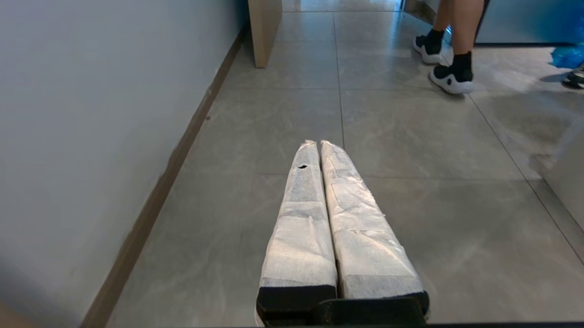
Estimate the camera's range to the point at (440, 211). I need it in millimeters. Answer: 957 mm
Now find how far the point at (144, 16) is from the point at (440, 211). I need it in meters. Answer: 1.042 m
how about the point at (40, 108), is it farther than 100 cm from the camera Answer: Nope
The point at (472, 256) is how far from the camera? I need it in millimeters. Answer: 840 mm
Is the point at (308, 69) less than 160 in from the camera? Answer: Yep
